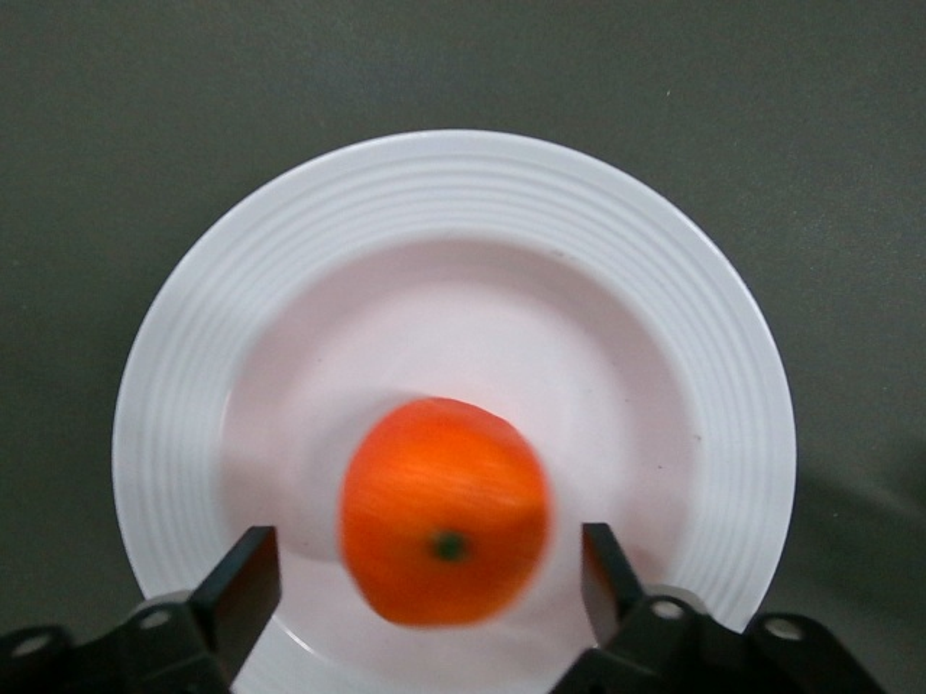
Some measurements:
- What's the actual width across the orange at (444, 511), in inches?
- Just about 2.4 in.
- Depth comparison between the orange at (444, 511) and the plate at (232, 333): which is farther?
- The plate is farther.
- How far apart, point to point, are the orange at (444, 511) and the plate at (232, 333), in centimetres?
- My estimate is 9.5 cm.
